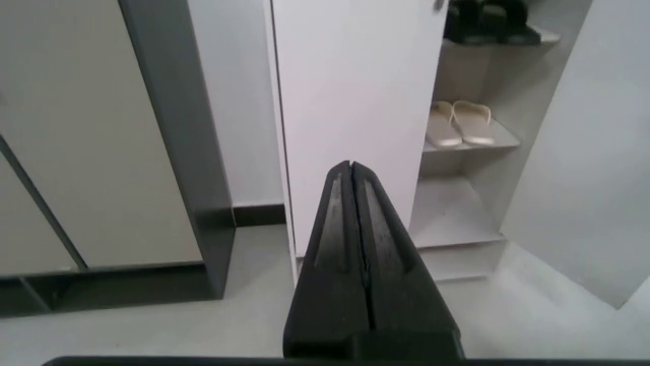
pixel column 165, row 332 observed depth (inches)	27.5
pixel column 123, row 24 depth value (inches)	16.6
measured distance pixel column 165, row 332 to pixel column 140, row 134 (inches)	17.2
greater camera distance (pixel column 572, row 130, pixel column 203, row 99)	pixel column 203, row 99
